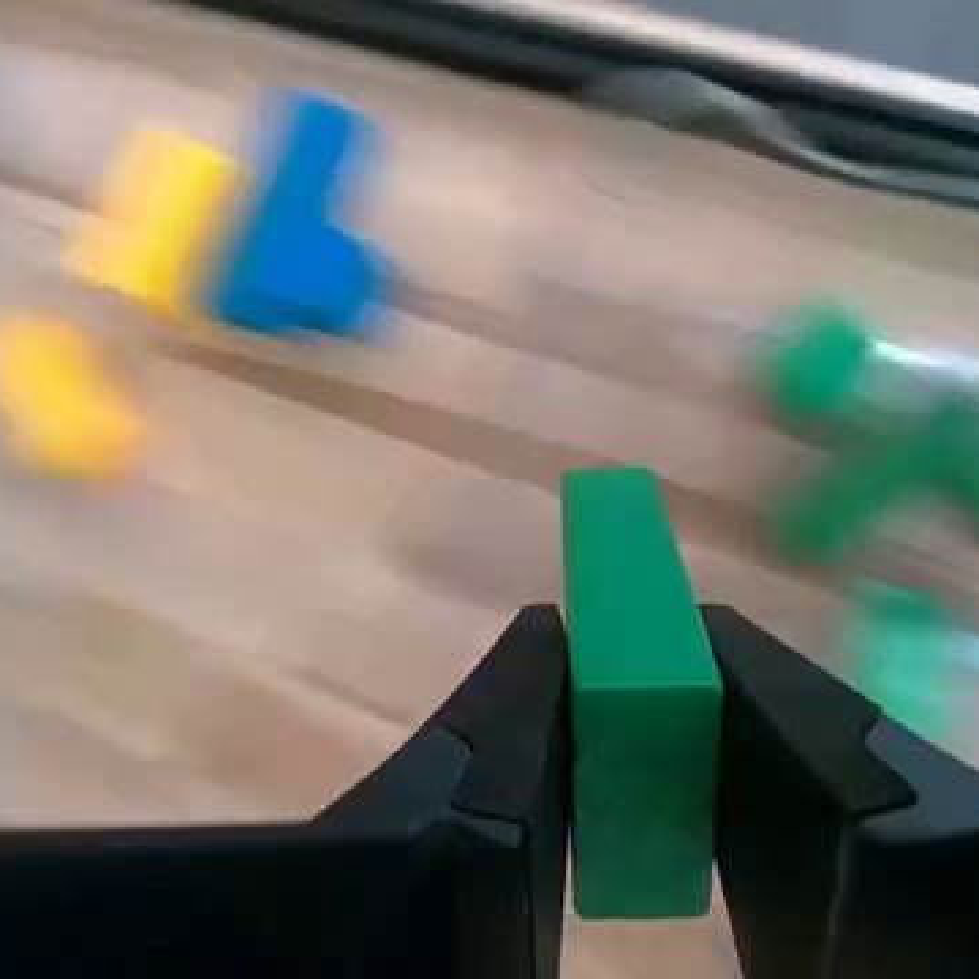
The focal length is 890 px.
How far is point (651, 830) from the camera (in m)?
0.089
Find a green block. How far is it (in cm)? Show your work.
Pixel: (643, 675)
Edges: (573, 695), (720, 691)
Apparent span = √((720 - 573)² + (695 - 691)²) = 147 px
True span ≈ 1.4 cm
Distance = focal length · true span / apparent span = 890 · 1.4 / 147 = 8.5 cm
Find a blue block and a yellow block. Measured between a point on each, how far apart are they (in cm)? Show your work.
Blue block: at (300, 281), depth ≈ 30.1 cm
Yellow block: at (142, 248), depth ≈ 31.4 cm
Offset in the image plane ≈ 6.2 cm
Depth offset = 31.4 - 30.1 = 1.3 cm
Straight-line distance = √(offset in the image plane² + depth offset²) = √(6.2² + 1.3²) = 6.3 cm
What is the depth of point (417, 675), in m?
0.297
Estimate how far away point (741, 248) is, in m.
0.311
